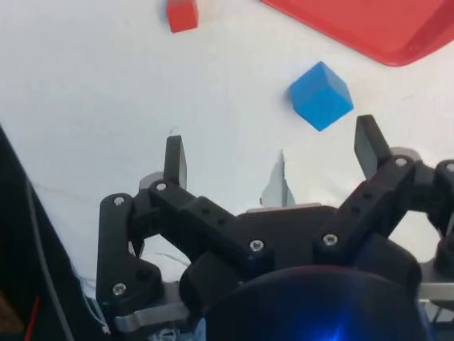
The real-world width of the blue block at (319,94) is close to 6.7 cm.
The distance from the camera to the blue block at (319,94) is 55.0 cm.
